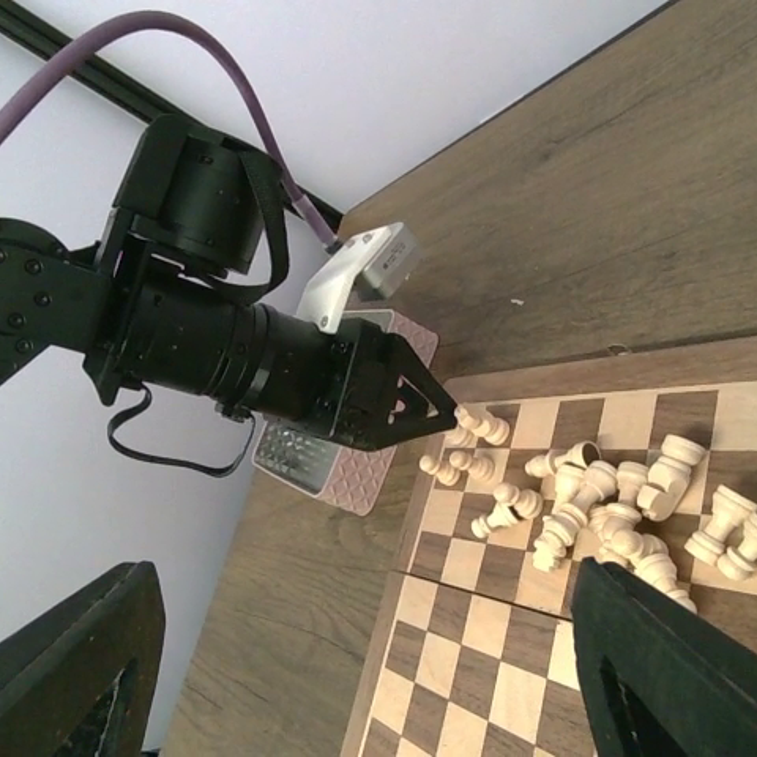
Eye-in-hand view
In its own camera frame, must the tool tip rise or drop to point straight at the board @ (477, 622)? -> Down.
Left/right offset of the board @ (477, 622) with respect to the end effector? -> 63 mm to the right.
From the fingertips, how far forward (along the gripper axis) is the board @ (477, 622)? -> Roughly 182 mm.
